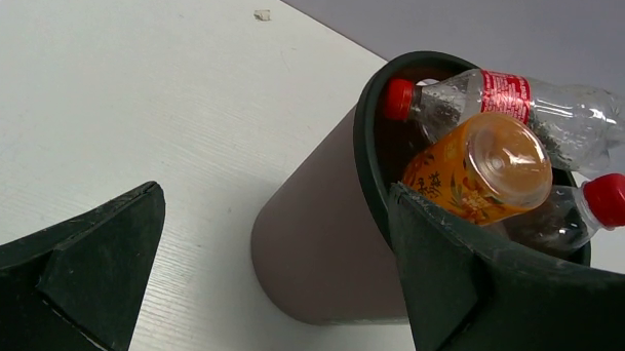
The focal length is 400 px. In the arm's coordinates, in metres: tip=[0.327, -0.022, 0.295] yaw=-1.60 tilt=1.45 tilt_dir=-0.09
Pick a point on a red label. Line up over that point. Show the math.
Red label: pixel (512, 102)
Going straight down, the gripper lands at: (147, 308)
Error right in the image ~ 0.169 m
Error up in the image ~ 0.100 m
Image right, in the arm's axes = (cos(yaw), sin(yaw)) = (cos(-1.60), sin(-1.60)) = (-0.029, -1.000)
Image up, in the arm's axes = (-sin(yaw), cos(yaw)) = (1.000, -0.029)
Move = error right * image right + error up * image up = 0.169 * (-0.029, -1.000) + 0.100 * (1.000, -0.029) = (0.095, -0.172) m
Target = tip + move = (0.327, -0.022) + (0.095, -0.172) = (0.422, -0.194) m
Length of the move = sqrt(0.095**2 + (-0.172)**2) = 0.196 m
Lined up already (within 0.02 m)? 0.196 >= 0.02, so no
